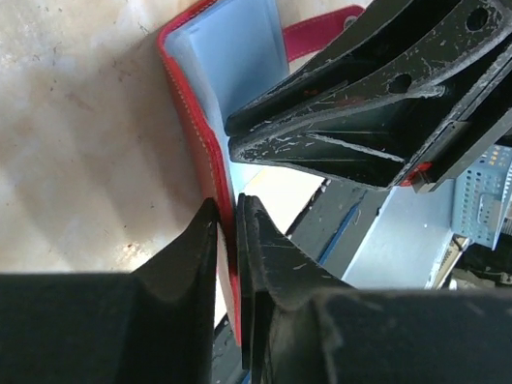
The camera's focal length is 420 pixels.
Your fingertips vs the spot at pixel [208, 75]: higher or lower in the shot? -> lower
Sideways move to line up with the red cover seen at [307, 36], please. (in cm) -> 4.1 centimeters right
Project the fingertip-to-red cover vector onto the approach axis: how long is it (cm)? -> 12.0 centimeters
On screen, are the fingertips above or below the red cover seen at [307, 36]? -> below
